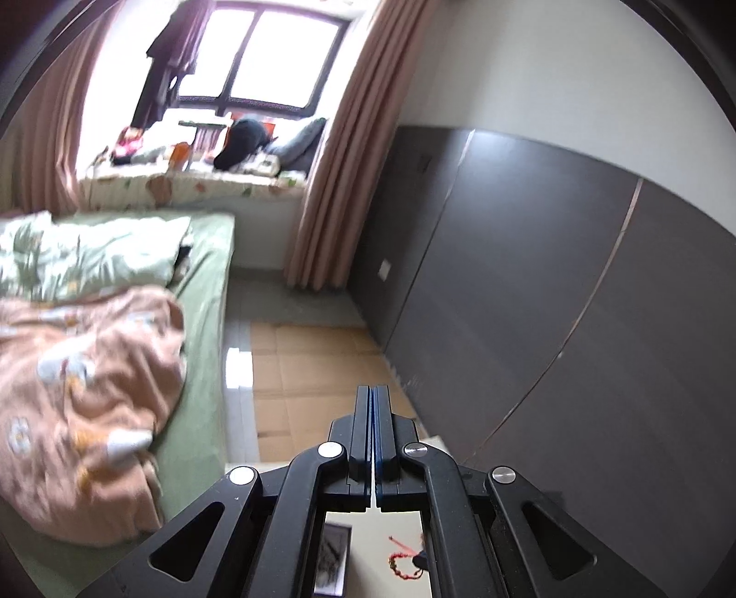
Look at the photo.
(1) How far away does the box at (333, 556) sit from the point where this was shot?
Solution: About 30.6 cm.
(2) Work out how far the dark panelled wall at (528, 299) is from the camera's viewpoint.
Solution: About 75.5 cm.
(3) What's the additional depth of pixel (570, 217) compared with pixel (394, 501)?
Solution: About 54.4 cm.
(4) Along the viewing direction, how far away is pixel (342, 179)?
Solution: About 142.3 cm.
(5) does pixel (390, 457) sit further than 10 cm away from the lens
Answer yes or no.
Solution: No.
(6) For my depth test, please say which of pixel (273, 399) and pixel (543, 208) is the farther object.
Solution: Pixel (273, 399).
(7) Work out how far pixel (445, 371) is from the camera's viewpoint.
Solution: About 107.0 cm.
